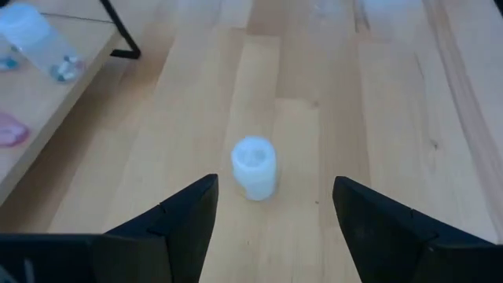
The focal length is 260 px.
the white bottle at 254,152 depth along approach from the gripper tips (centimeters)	7
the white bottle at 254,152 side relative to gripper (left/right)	left
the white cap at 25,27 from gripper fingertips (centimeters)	24
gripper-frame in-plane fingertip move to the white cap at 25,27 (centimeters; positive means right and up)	[-19, 7]
